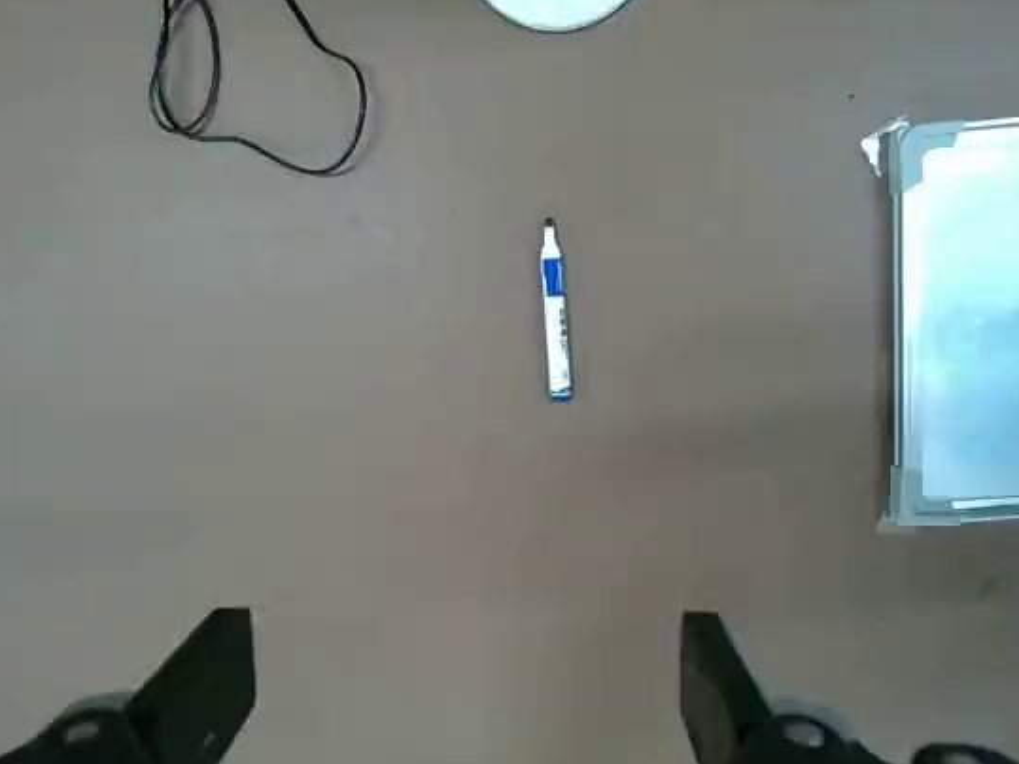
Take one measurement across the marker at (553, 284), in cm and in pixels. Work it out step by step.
Actual span: about 13.5 cm
Endpoints: (549, 220), (561, 401)
Span in pixels = sqrt((561 - 549)^2 + (401 - 220)^2) = 181 px
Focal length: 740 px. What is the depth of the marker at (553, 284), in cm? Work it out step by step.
Depth = focal length * actual span / span in pixels = 740 * 13.5 / 181 = 55.2 cm
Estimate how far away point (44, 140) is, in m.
0.558
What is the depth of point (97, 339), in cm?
58.0
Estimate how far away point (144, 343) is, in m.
0.578
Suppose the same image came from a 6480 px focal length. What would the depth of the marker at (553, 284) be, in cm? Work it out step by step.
Depth = focal length * actual span / span in pixels = 6480 * 13.5 / 181 = 483.3 cm
